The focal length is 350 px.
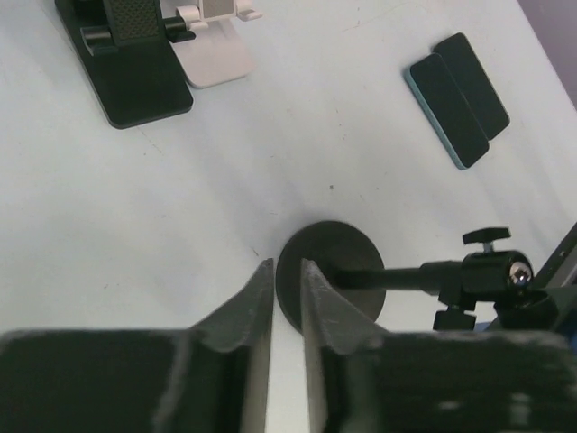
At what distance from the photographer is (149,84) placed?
0.952 feet

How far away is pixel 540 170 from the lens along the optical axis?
1.710 feet

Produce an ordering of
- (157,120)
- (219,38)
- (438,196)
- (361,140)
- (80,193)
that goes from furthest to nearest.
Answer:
(438,196)
(361,140)
(219,38)
(157,120)
(80,193)

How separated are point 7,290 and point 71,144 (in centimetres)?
10.9

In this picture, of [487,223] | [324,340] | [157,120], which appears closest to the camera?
[324,340]

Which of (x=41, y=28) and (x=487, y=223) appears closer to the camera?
(x=41, y=28)

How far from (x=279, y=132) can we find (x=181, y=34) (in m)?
0.12

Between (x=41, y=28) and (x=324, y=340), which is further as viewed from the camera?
(x=41, y=28)

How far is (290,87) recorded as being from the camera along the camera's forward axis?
35.7 centimetres

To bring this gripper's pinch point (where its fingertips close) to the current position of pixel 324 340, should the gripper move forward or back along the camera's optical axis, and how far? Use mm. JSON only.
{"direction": "back", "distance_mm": 82}

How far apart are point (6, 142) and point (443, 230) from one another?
0.42m

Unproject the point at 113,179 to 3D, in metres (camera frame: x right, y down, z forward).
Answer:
(-0.137, -0.031, 0.269)

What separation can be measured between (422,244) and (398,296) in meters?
0.07

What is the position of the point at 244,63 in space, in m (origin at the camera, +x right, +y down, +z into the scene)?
(-0.045, -0.149, 0.335)

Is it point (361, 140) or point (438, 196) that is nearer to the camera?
point (361, 140)

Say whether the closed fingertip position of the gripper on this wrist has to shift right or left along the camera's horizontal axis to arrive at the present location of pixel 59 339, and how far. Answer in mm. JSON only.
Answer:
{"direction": "left", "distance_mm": 21}

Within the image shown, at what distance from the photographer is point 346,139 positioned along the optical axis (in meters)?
0.38

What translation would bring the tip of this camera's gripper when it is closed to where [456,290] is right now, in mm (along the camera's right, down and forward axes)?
(96, 23, 50)

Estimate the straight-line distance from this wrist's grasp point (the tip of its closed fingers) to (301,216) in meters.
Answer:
0.19

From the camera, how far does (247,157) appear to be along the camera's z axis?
1.055 ft

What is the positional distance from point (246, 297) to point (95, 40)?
8.58 inches

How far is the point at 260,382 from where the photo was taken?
0.259ft

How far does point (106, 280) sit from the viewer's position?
254 mm

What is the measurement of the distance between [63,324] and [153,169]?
129 millimetres

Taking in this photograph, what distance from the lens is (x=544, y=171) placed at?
524 mm

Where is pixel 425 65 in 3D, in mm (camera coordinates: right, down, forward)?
(170, -194, 441)

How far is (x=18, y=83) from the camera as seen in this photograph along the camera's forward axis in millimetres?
254
